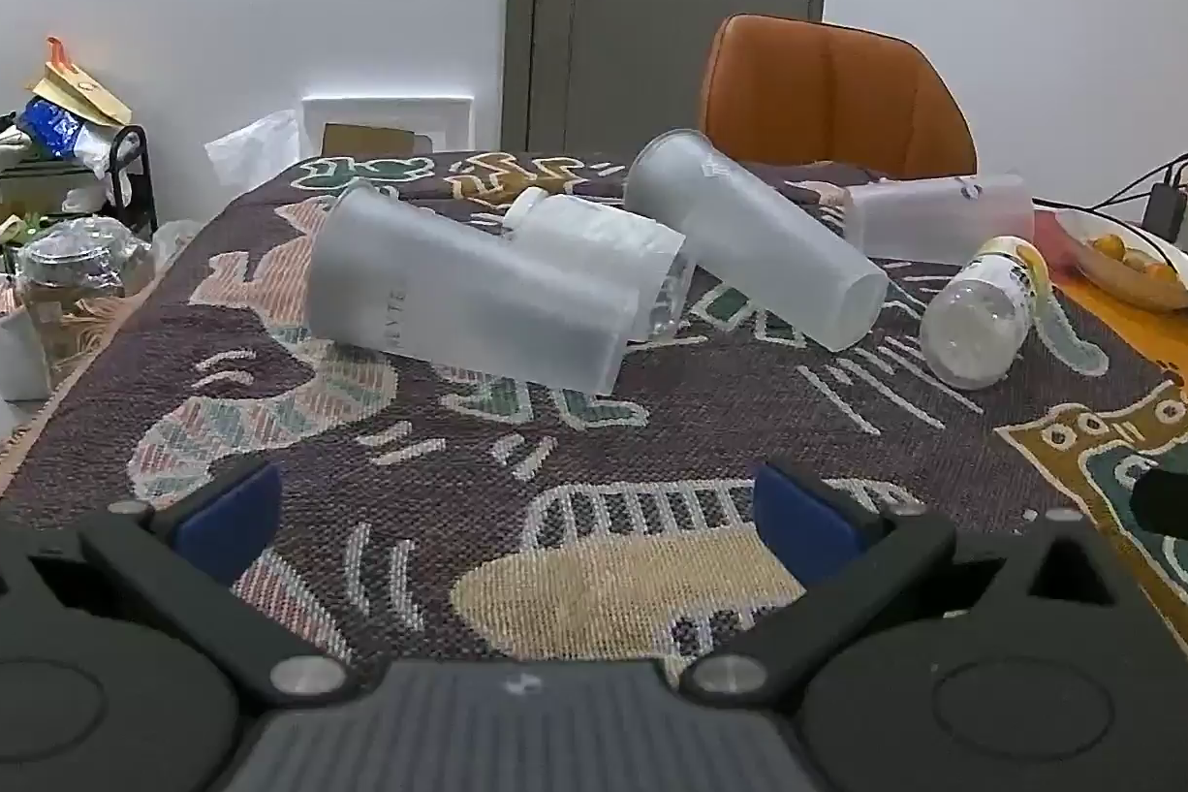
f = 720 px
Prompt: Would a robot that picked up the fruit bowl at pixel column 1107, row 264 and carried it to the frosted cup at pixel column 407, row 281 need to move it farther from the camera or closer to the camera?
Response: closer

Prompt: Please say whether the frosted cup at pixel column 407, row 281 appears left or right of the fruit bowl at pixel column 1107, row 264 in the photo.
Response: left

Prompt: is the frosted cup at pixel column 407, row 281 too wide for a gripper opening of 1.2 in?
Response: yes

